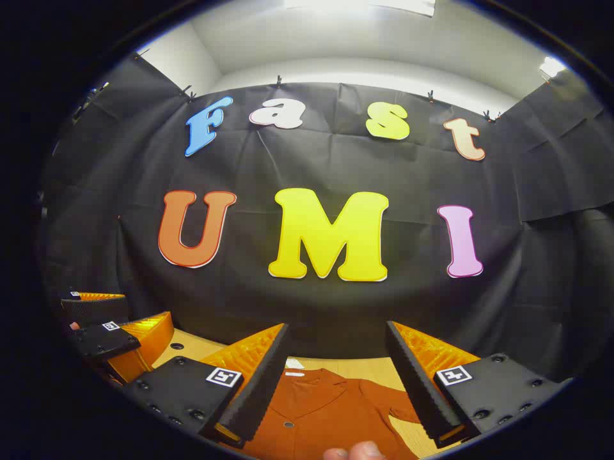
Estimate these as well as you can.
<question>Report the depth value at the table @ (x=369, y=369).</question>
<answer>19.6 inches or so.</answer>
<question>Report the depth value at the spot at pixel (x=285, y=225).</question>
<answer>24.0 inches or so.</answer>
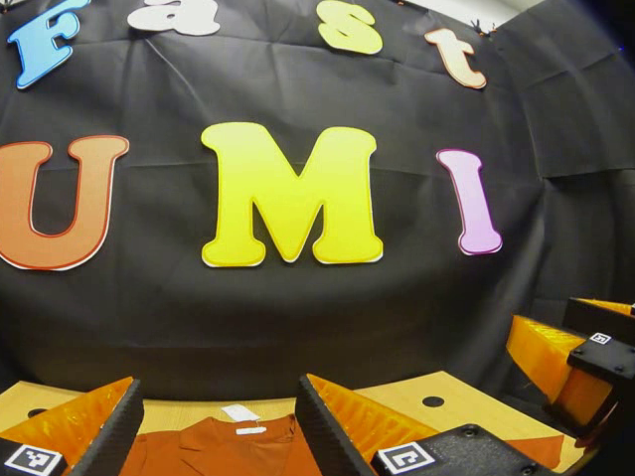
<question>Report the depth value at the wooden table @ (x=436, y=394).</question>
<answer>24.0 inches or so.</answer>
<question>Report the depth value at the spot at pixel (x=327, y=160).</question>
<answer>24.5 inches or so.</answer>
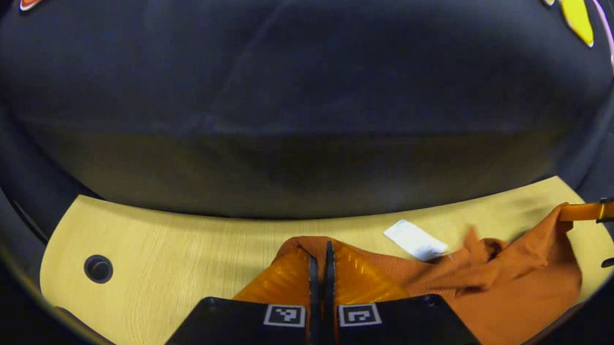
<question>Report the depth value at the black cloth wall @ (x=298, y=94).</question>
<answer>6.4 inches or so.</answer>
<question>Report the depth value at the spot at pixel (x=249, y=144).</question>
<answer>7.5 inches or so.</answer>
